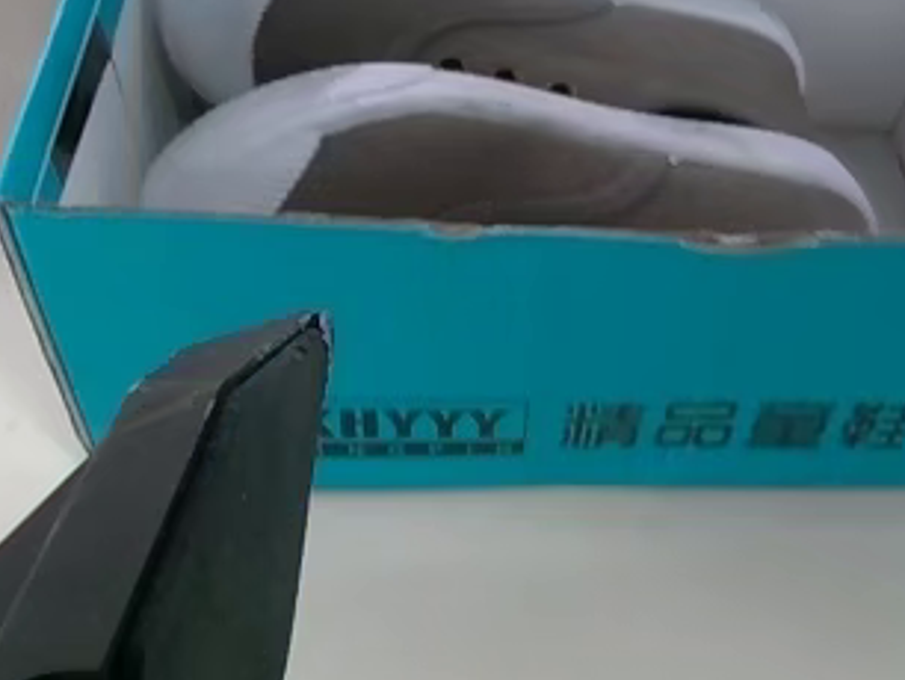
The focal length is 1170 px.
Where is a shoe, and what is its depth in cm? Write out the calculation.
Location: (365, 140)
Edge pixels: (181, 134), (834, 162)
Span in pixels = √((834 - 181)² + (162 - 134)²) = 654 px
Physical span ≈ 12.5 cm
Depth = focal length × physical span / span in pixels = 1170 × 12.5 / 654 = 22.4 cm
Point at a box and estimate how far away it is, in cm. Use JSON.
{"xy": [501, 356], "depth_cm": 20.5}
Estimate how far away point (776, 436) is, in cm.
22.8
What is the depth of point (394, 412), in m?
0.21
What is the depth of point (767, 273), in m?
0.19
